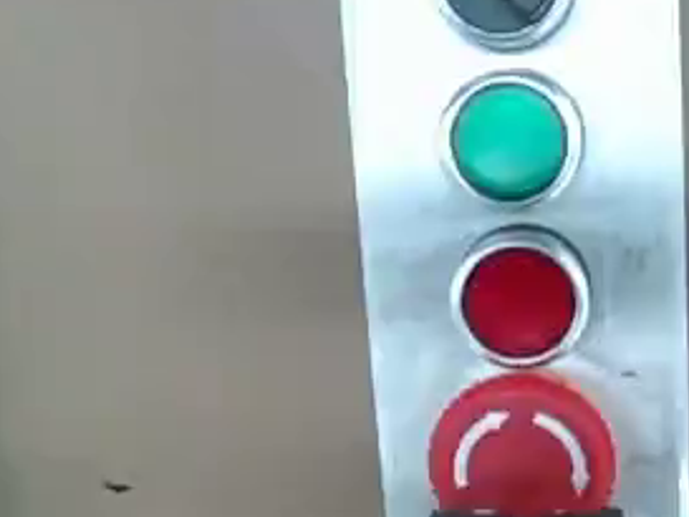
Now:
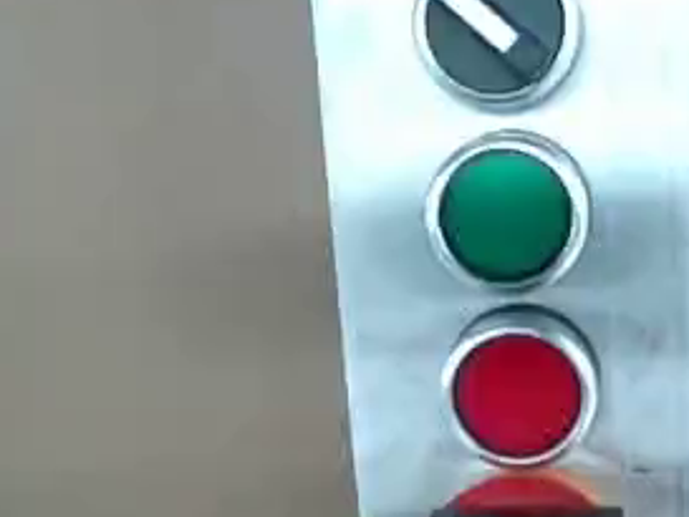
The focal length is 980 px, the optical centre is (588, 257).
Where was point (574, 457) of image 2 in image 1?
[568, 361]
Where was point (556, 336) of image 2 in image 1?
[554, 251]
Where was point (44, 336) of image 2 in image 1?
[75, 272]
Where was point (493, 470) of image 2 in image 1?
[495, 370]
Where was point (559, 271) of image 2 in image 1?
[556, 190]
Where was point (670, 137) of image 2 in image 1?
[654, 75]
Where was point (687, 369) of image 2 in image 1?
[669, 283]
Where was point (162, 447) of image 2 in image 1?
[186, 375]
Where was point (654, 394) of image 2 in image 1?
[641, 318]
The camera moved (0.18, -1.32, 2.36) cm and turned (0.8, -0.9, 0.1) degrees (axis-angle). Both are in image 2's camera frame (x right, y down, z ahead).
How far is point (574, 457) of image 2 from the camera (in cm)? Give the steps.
Same point in image 1: (568, 361)
Lens distortion: small
Without the rotation = (568, 361) rotated by (-0.8, 0.9, -0.1) degrees = (584, 375)
Disparity in y = 375 - 457 = -82 px
Pixels from centre = 375 - 257 = 118 px
Depth = (focal length × move down - pixels from centre × move ahead) / disparity = (980 × (-1.32) - 118 × 2.36) / (-82) = (-1293.6 - 278.48) / (-82) = -1572.08 / (-82) = 19.2 cm
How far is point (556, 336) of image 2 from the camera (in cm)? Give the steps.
Same point in image 1: (554, 251)
Lens distortion: small
Without the rotation = (554, 251) rotated by (-0.8, 0.9, -0.1) degrees = (569, 265)
Disparity in y = 265 - 336 = -71 px
Pixels from centre = 265 - 257 = 8 px
Depth = (focal length × move down - pixels from centre × move ahead) / disparity = (980 × (-1.32) - 8 × 2.36) / (-71) = (-1293.6 - 18.88) / (-71) = -1312.48 / (-71) = 18.5 cm
